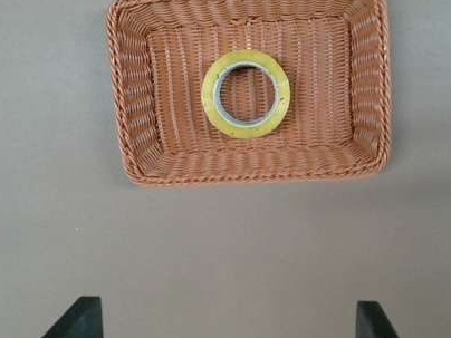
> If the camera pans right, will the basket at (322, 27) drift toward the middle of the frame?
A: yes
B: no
A: yes
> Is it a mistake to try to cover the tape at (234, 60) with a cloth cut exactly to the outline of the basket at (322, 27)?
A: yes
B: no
B: no
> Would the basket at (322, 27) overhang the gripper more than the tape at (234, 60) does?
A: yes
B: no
A: yes
